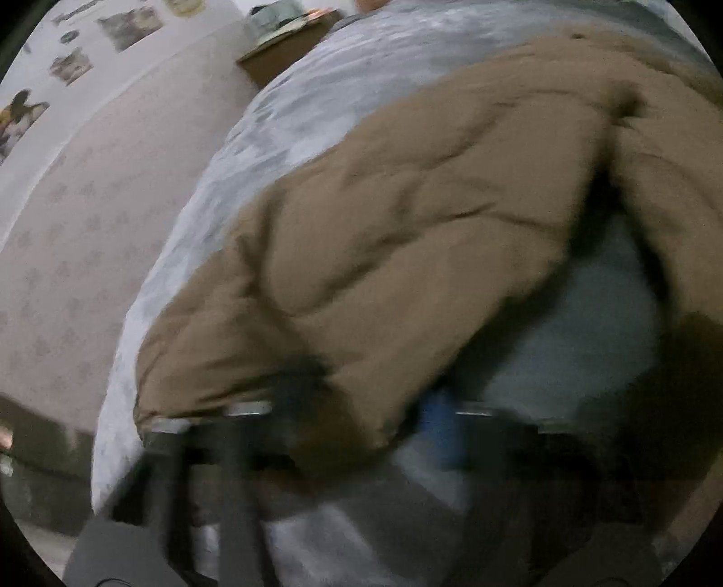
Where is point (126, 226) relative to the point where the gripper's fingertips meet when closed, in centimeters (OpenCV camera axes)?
(-96.0, -29.9, 69.0)

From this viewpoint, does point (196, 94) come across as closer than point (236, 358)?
No

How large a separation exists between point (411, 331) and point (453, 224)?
1.96 inches

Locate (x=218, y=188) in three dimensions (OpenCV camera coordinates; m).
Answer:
(-0.207, -0.149, 0.349)

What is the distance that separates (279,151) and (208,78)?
1400 millimetres

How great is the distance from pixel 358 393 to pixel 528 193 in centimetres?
10.9

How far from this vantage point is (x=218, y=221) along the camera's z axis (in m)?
0.291

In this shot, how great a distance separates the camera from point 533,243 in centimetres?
9.8

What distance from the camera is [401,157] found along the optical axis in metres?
0.133

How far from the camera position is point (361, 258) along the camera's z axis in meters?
0.123

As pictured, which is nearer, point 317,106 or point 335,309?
point 335,309

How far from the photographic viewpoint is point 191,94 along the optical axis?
95.6 cm

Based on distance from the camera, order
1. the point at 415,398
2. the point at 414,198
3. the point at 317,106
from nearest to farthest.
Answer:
the point at 415,398
the point at 414,198
the point at 317,106

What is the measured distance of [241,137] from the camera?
439 mm

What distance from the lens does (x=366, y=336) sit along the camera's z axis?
0.368ft

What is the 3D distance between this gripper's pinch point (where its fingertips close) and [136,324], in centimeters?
32.2

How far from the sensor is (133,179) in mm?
806

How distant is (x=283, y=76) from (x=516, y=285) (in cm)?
78.3

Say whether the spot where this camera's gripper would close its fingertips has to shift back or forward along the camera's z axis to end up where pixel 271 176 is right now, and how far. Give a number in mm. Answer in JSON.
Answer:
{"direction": "forward", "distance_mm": 159}

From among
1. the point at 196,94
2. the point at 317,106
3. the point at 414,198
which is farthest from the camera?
the point at 196,94

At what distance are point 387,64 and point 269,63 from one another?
1496mm

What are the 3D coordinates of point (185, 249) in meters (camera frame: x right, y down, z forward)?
(-0.218, -0.052, 0.296)

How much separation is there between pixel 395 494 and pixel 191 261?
0.298 m

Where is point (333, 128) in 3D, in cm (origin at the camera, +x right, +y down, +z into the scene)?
(-3.3, -19.4, 29.3)

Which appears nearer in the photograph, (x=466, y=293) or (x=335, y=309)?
(x=466, y=293)

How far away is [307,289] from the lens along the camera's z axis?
0.422 ft

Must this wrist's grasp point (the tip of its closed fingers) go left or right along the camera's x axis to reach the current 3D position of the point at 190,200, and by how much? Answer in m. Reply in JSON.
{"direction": "left", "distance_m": 0.287}
